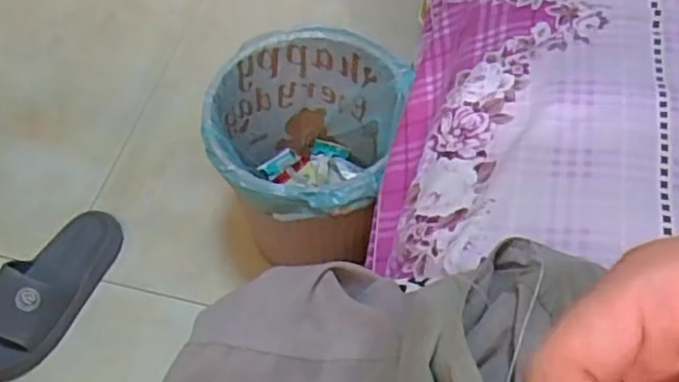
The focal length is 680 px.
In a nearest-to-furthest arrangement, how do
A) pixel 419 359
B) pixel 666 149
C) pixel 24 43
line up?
1. pixel 419 359
2. pixel 666 149
3. pixel 24 43

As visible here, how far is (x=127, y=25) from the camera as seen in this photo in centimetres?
127.9

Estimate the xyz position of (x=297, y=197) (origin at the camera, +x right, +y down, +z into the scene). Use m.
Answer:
(-0.047, 0.007, 0.749)

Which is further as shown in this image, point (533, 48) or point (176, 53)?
point (176, 53)

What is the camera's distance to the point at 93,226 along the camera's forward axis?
1.01 metres

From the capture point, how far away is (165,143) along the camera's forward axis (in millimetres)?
1125

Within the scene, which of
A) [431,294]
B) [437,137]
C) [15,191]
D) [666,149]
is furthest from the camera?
[15,191]

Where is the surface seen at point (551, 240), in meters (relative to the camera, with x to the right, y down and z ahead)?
(0.164, 0.038, 0.523)

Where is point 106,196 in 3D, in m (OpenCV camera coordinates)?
(-0.363, 0.008, 1.055)

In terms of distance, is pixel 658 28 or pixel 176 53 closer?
pixel 658 28

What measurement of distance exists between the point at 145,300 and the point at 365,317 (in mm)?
678

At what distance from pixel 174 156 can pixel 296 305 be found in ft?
2.59

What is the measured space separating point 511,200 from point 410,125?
19.5 cm

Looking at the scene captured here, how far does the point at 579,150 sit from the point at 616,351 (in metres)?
0.41

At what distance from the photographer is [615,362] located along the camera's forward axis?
171 mm

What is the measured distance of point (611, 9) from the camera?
2.105ft

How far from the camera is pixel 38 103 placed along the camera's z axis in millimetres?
1163

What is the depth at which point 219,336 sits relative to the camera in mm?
378

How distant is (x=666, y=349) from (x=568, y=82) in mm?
460

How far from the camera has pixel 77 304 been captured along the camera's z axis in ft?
3.06

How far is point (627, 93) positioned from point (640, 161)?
73mm

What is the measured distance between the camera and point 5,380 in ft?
2.91
